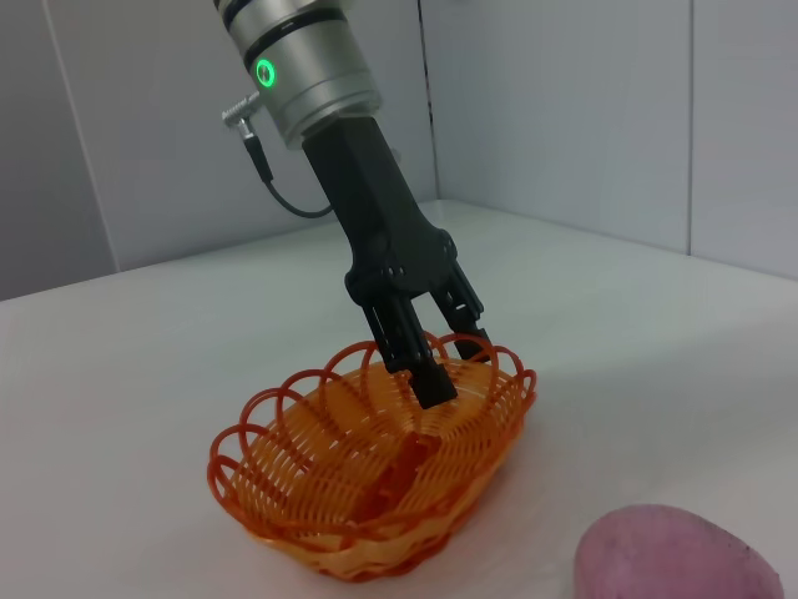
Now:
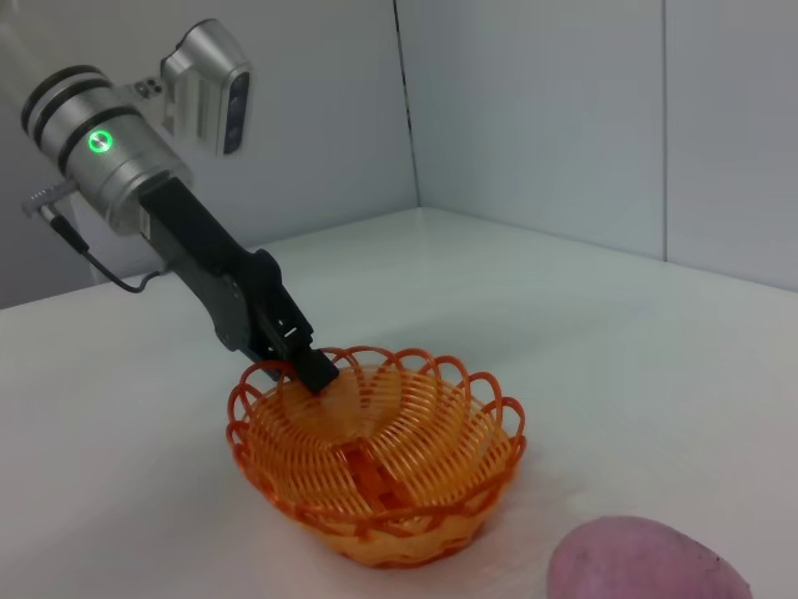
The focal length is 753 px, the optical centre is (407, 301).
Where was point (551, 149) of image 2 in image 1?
[574, 141]
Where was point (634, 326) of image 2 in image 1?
[657, 319]
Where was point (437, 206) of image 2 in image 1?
[457, 198]
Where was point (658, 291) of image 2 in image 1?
[682, 284]
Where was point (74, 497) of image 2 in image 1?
[102, 480]
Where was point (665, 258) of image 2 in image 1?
[689, 252]
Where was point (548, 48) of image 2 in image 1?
[572, 39]
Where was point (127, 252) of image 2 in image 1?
[150, 241]
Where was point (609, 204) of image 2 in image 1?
[632, 196]
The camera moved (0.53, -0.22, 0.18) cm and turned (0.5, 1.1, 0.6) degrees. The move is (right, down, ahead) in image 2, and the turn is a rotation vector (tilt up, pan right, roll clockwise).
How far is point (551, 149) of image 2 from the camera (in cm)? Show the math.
In image 1: (574, 141)
Lens distortion: small
Corrected for the turn = (574, 141) rotated by (-0.5, -1.1, -0.6) degrees = (557, 147)
Parallax in x = 557 − 551 = 6 px, too small to triangulate
Depth by eye ≈ 69.6 cm
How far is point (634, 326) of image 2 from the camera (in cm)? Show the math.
In image 1: (657, 319)
Lens distortion: small
Corrected for the turn = (657, 319) rotated by (-0.5, -1.1, -0.6) degrees = (641, 323)
Parallax in x = 641 − 634 = 7 px, too small to triangulate
Depth by eye ≈ 50.0 cm
